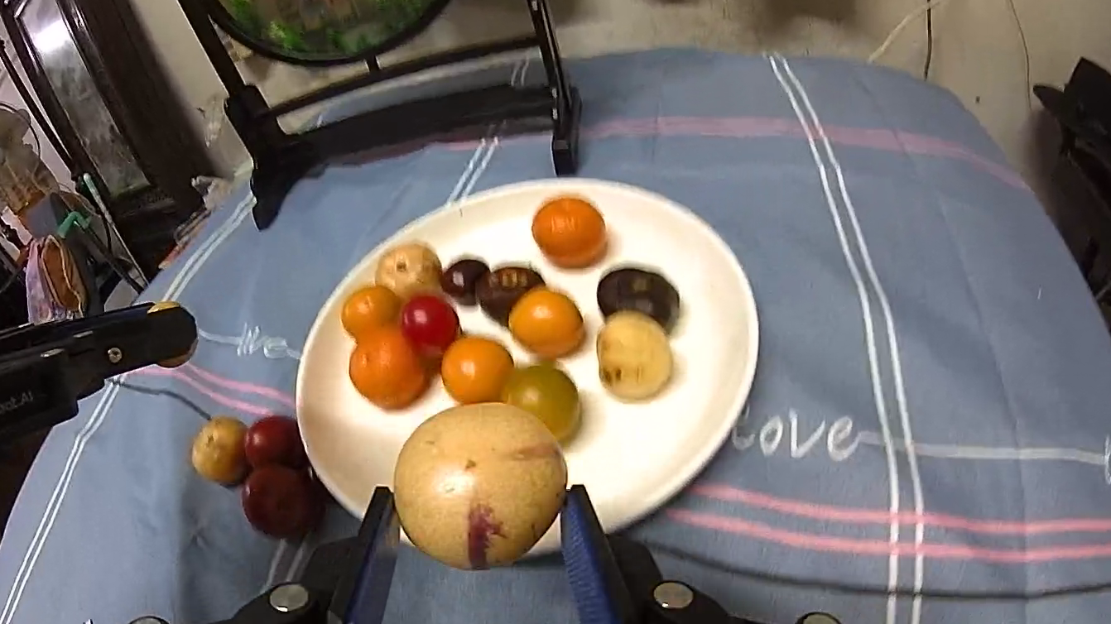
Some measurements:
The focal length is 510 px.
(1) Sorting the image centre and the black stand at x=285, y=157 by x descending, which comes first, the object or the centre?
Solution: the centre
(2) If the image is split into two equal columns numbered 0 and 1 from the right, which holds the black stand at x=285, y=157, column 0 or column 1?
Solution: column 1
